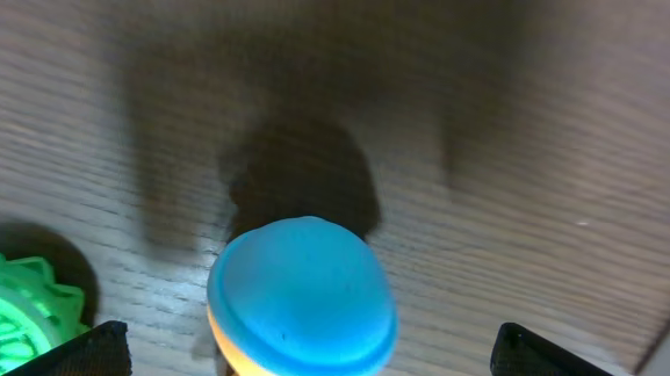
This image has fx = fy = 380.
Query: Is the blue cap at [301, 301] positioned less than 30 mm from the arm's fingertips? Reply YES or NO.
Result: YES
